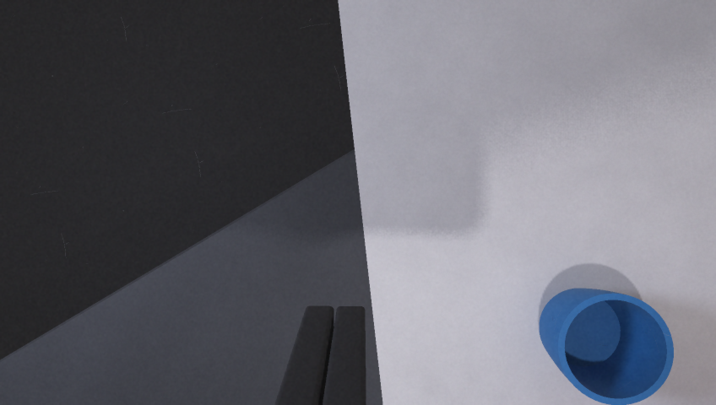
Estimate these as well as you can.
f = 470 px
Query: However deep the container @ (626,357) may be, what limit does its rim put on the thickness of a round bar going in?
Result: roughly 0.055 metres
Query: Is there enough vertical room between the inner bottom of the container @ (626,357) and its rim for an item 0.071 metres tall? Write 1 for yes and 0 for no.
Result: 0
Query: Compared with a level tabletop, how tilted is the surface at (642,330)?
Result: roughly 86°
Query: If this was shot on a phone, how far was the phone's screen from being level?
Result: roughly 6°
